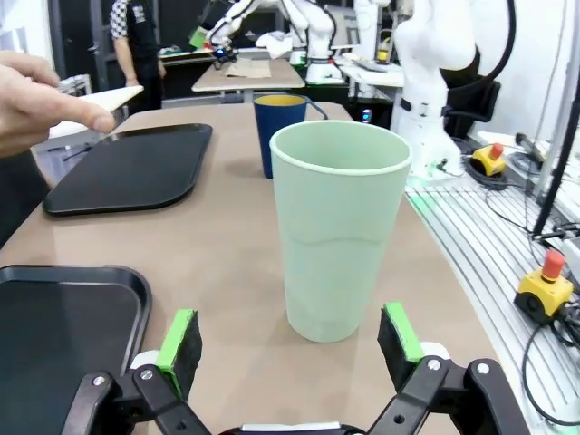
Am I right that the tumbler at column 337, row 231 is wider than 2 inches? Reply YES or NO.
YES.
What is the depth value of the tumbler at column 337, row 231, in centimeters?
Maybe 18.2 centimeters.
